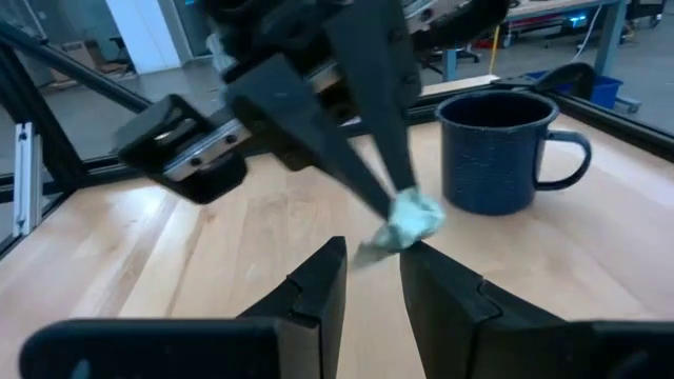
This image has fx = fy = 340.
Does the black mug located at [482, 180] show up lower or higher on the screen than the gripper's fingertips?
The black mug located at [482, 180] is higher in the picture.
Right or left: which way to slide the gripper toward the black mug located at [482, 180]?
Easy: right.
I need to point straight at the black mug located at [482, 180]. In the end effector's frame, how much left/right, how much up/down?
Move the gripper 11.5 cm to the right and 3.9 cm down.
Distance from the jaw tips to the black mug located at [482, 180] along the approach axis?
Approx. 18.5 cm.
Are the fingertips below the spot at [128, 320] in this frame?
No.
